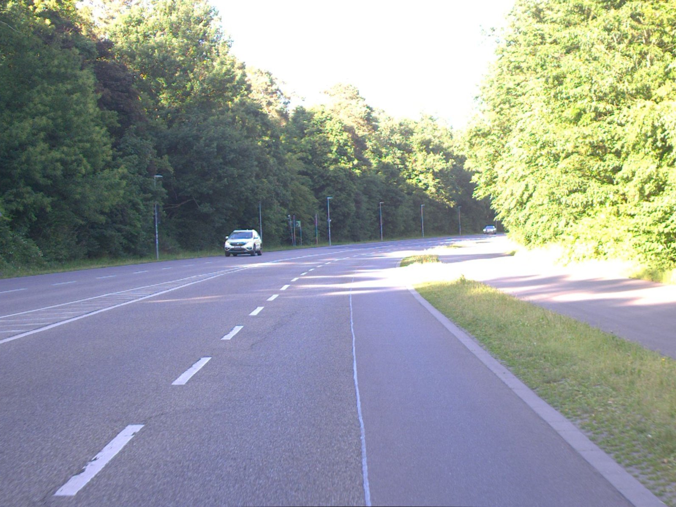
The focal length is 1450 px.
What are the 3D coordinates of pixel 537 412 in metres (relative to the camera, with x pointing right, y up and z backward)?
(1.72, -1.36, -12.47)

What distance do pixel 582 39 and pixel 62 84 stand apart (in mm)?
30136

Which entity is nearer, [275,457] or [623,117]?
[275,457]

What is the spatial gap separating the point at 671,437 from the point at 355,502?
3.34 meters

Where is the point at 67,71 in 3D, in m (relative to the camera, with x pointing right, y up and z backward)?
(-13.83, 9.28, -74.21)

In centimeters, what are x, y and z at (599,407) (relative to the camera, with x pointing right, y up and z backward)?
(225, -132, -1246)

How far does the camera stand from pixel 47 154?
222 ft

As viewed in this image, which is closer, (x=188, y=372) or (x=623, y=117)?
(x=188, y=372)

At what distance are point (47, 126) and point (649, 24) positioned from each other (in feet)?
102

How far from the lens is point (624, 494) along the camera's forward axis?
28.3 feet

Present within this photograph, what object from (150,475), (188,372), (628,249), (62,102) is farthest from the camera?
(62,102)

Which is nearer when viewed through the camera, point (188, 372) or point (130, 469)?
point (130, 469)

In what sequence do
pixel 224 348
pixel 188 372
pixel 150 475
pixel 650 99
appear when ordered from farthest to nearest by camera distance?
pixel 650 99, pixel 224 348, pixel 188 372, pixel 150 475

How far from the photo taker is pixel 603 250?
47.5 meters

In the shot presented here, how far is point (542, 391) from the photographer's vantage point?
14.0m

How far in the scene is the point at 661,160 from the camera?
4614 cm

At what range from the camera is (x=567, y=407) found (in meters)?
12.7

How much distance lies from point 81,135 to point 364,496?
2589 inches

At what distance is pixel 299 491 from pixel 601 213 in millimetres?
46597

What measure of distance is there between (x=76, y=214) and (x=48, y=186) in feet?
7.45

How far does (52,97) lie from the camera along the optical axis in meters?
70.3

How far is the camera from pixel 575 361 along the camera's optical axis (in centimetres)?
1611

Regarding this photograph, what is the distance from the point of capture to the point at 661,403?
12.4 metres
